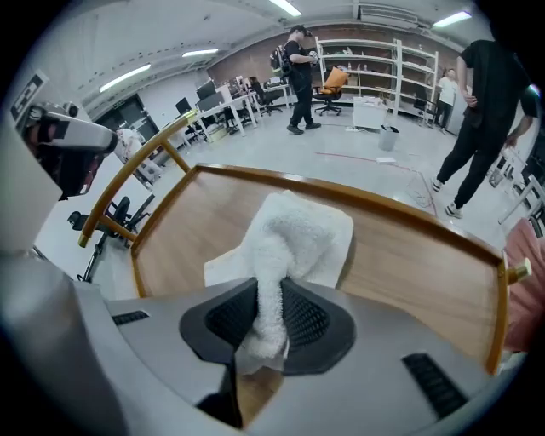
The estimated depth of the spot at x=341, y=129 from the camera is 1.7 m.
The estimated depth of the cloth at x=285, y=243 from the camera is 0.1 m.
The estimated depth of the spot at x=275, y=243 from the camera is 0.1 m.
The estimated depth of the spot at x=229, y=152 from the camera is 2.1 m.
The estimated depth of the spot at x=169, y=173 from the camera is 2.5 m.
